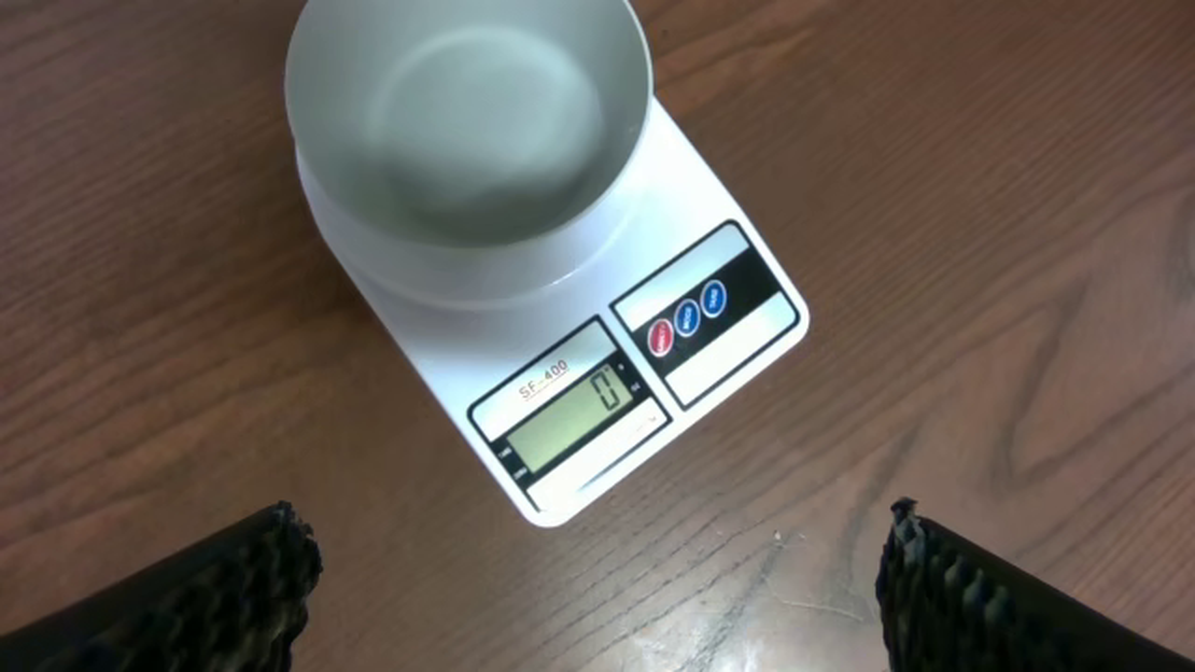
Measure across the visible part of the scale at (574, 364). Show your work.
Physical size ≈ 14.9 cm
Opposite edges: (410, 355), (696, 152)
Size in the image = √((696 − 410)² + (355 − 152)²) = 351 px
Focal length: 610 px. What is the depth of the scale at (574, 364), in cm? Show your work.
Distance = focal length × physical size / size in the image = 610 × 14.9 / 351 = 25.9 cm
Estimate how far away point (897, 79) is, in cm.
30.3
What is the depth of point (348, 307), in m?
0.267
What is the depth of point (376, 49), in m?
0.224
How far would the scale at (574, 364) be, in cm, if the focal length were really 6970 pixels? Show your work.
Distance = focal length × physical size / size in the image = 6970 × 14.9 / 351 = 295.9 cm
